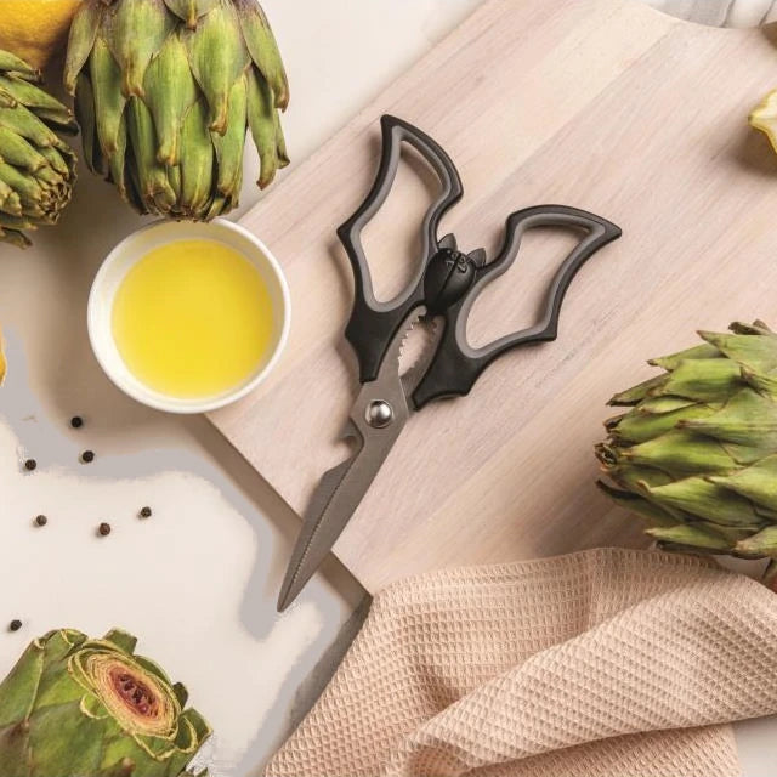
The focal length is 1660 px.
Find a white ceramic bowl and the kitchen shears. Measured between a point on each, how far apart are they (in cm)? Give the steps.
White ceramic bowl: pixel (131, 257), depth: about 72.2 cm
Kitchen shears: pixel (395, 323), depth: about 72.3 cm
Offset across the image: about 11.8 cm
Depth offset = 72.3 - 72.2 = 0.1 cm
Straight-line distance = sqrt(offset across the image^2 + depth offset^2) = sqrt(11.8^2 + 0.1^2) = 11.8 cm
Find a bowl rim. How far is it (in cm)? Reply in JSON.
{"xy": [157, 396], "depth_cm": 71.6}
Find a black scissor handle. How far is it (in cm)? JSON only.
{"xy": [391, 312], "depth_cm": 72.4}
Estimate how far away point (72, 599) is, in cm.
74.5
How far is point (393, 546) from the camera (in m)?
0.728
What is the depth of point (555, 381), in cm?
73.3
